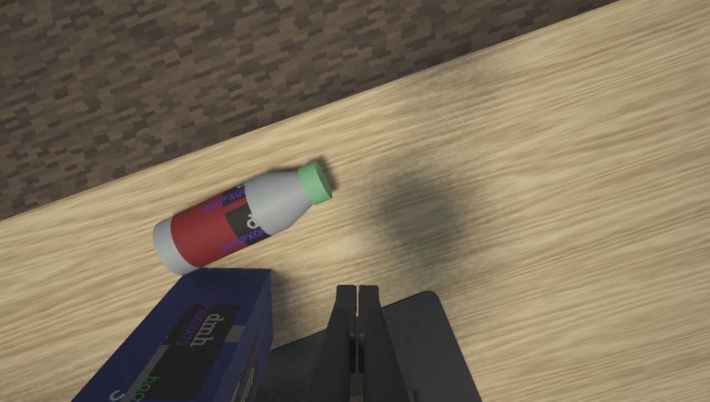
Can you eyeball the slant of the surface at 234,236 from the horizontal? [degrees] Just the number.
18

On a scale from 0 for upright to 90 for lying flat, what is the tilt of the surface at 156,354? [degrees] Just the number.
0

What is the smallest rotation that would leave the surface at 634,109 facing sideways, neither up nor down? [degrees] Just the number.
90

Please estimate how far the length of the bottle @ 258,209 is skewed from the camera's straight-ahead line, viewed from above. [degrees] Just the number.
68

